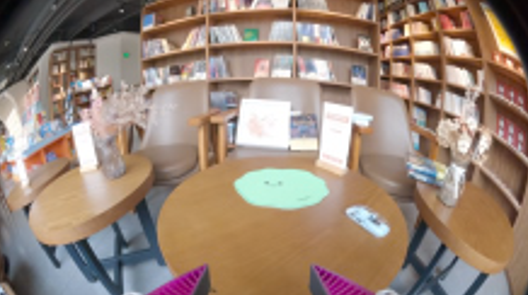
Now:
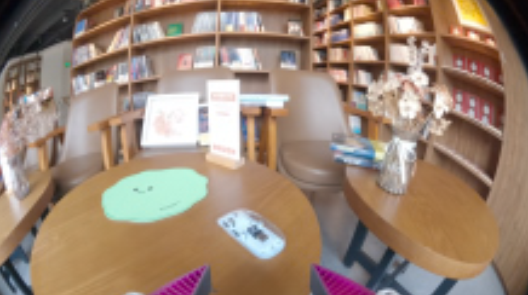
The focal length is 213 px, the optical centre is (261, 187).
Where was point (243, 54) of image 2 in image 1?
[318, 65]
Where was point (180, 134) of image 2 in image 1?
[272, 137]
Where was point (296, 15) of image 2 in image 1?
[364, 31]
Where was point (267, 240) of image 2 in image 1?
[380, 225]
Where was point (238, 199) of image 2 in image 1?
[351, 198]
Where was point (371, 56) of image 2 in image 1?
[430, 75]
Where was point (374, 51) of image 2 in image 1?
[432, 70]
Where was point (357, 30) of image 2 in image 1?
[416, 47]
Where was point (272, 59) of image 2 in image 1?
[344, 72]
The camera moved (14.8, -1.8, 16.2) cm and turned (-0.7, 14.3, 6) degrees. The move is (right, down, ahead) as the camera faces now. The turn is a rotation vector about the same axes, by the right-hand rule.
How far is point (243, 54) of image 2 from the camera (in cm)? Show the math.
Match in image 1: (318, 65)
Lens distortion: too large to triangulate
Depth by eye ≈ 167.0 cm
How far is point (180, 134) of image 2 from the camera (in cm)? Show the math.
Match in image 1: (272, 137)
Lens distortion: too large to triangulate
Depth by eye ≈ 98.8 cm
